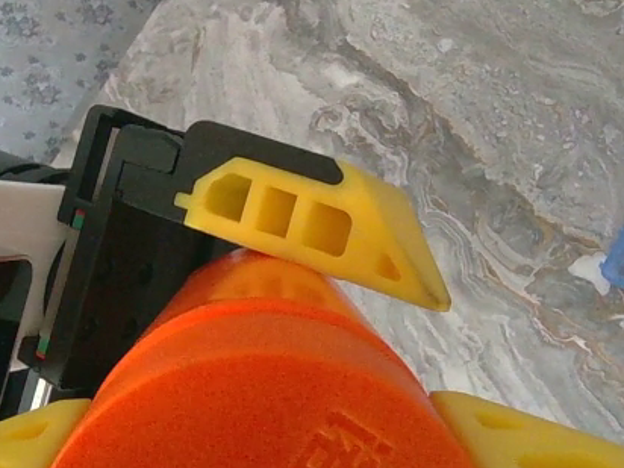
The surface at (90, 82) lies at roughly 70cm from the camera.
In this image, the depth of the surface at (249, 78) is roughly 51cm.
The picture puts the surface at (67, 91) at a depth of 69cm.
